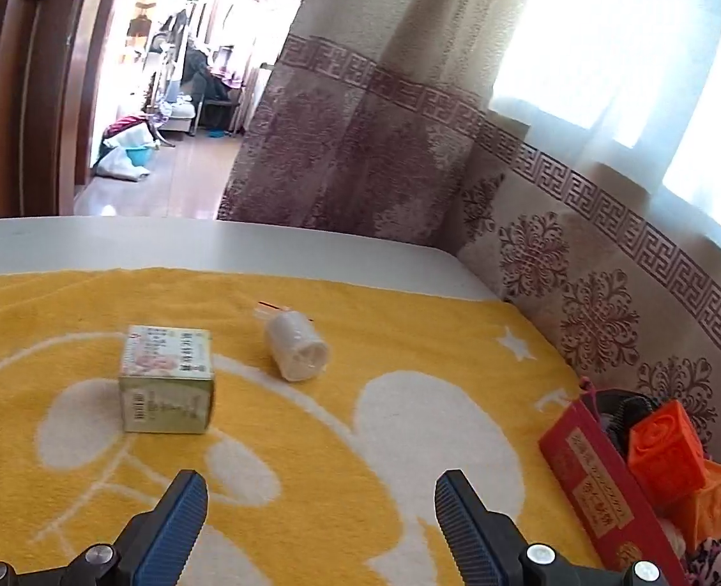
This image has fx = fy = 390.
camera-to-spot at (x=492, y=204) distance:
58.0 cm
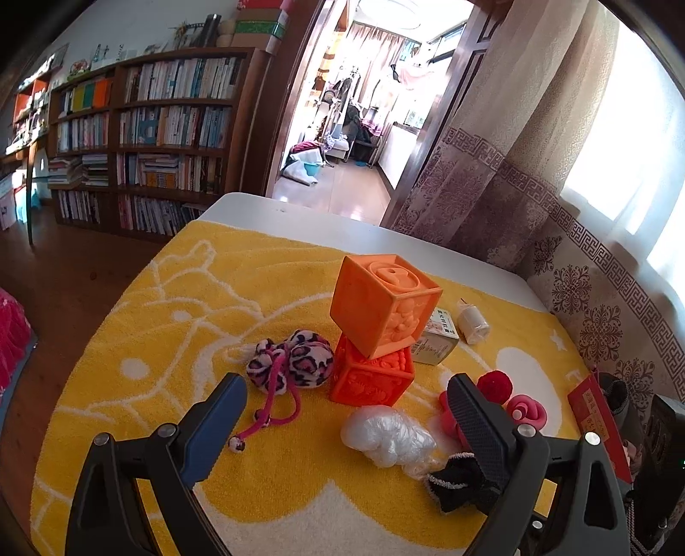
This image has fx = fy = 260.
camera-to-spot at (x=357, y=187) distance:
302.0 cm
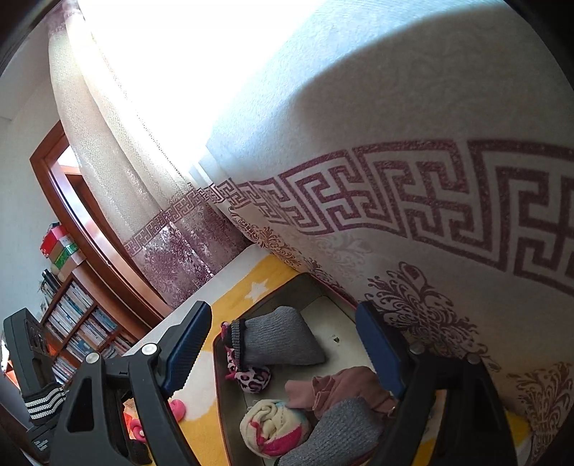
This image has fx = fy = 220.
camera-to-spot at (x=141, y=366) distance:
6.0 cm
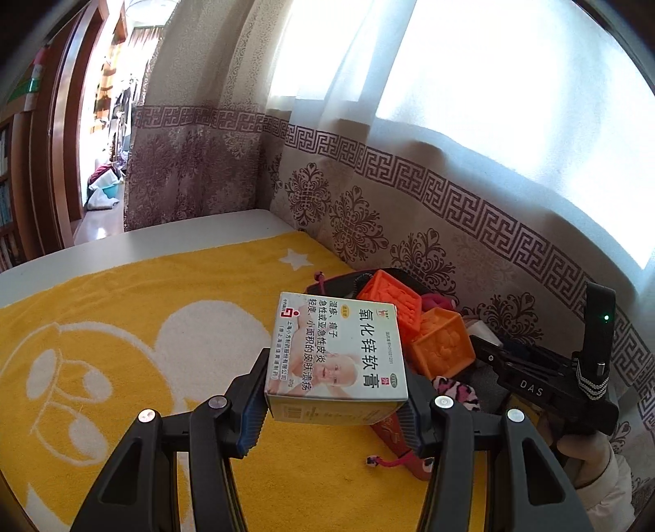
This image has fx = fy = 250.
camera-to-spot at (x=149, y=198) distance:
42.1 cm
